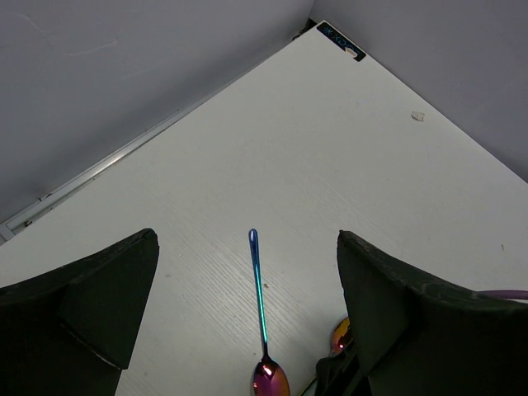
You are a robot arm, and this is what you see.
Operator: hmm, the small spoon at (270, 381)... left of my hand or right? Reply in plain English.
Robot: To bring the tool in line with the small spoon at (270, 381), nudge it right.
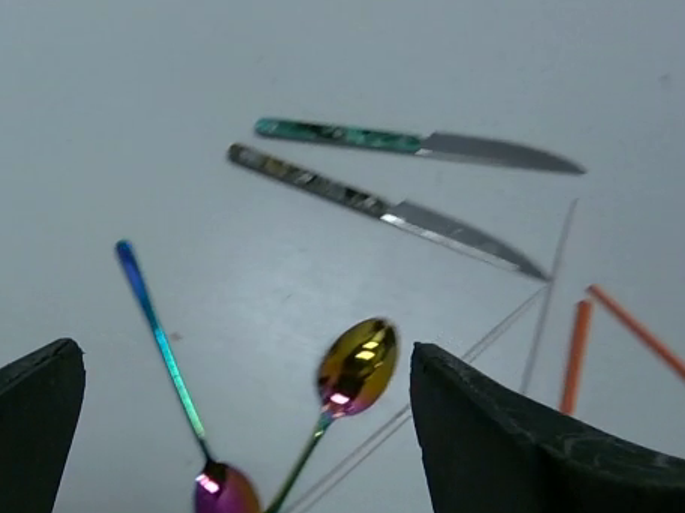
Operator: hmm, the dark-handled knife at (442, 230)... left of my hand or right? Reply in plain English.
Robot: To bring the tool in line with the dark-handled knife at (442, 230), nudge it right.
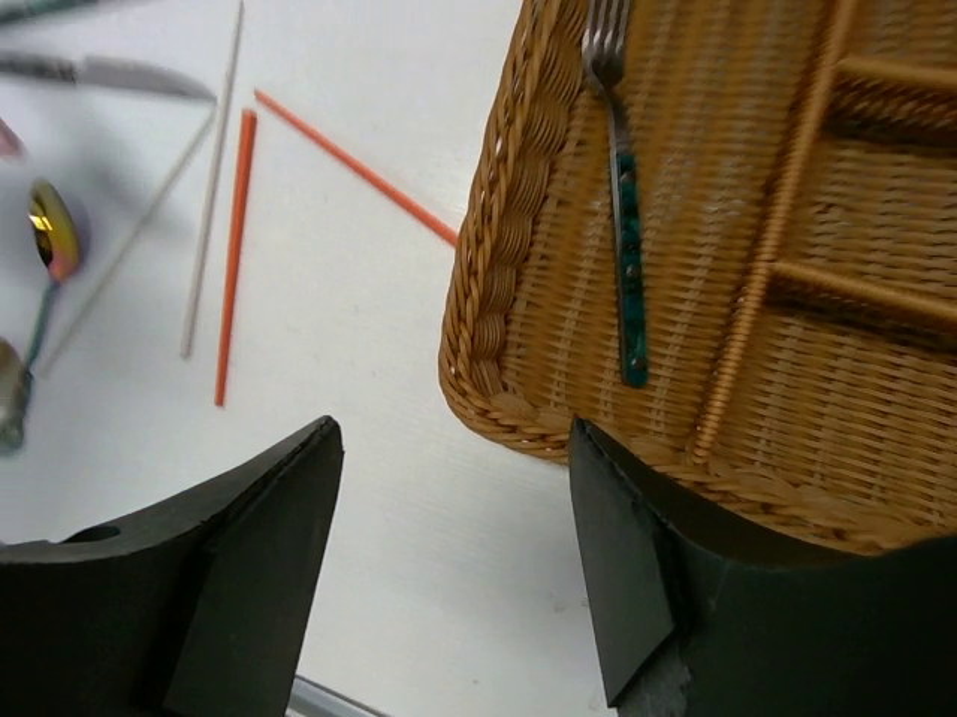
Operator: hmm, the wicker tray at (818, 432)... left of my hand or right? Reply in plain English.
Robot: To bring the tool in line with the wicker tray at (818, 432), nudge it right.
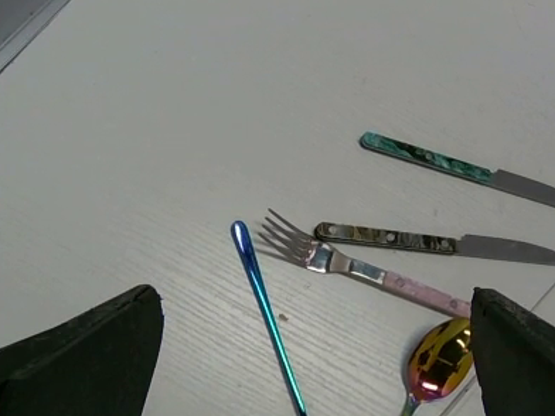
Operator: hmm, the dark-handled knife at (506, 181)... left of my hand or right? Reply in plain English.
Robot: To bring the tool in line with the dark-handled knife at (506, 181), nudge it right.
